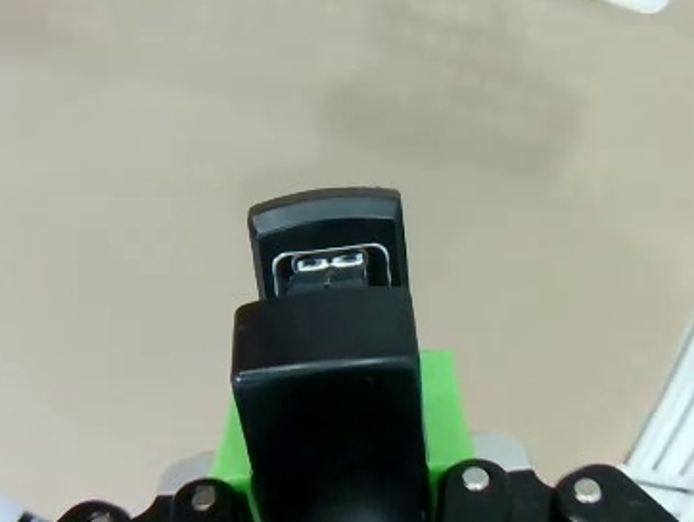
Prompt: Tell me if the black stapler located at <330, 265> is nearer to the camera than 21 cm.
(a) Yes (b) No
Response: a

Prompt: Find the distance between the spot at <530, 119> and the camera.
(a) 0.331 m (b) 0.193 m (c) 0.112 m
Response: a

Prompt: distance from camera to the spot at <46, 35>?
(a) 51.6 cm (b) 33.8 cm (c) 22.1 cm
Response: b

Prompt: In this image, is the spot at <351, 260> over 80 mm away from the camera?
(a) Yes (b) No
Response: a

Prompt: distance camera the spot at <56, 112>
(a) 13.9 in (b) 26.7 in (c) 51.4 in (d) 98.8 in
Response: a

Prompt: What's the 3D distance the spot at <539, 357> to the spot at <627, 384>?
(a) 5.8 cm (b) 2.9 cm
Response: a

